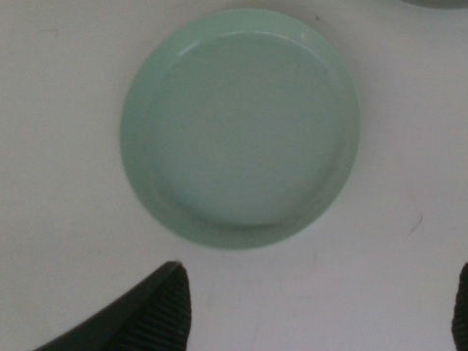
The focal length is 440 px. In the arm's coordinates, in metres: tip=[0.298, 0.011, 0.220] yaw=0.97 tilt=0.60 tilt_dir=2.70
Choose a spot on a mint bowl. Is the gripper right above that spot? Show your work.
Mint bowl: pixel (240, 127)
Going straight down, the gripper lands at: (338, 289)
Gap right in the picture ≈ -0.076 m
Gap up in the picture ≈ 0.125 m
Picture right, in the arm's axes = (cos(yaw), sin(yaw)) = (cos(0.97), sin(0.97)) = (0.565, 0.825)
Picture up, in the arm's axes = (-sin(yaw), cos(yaw)) = (-0.825, 0.565)
Move = gap right * picture right + gap up * picture up = -0.076 * (0.565, 0.825) + 0.125 * (-0.825, 0.565) = (-0.146, 0.008) m
Goal = tip + move = (0.298, 0.011) + (-0.146, 0.008) = (0.152, 0.019) m
Distance to move = sqrt((-0.146)^2 + 0.008^2) = 0.146 m
Lined up (within 0.02 m)? 0.146 >= 0.02, so no
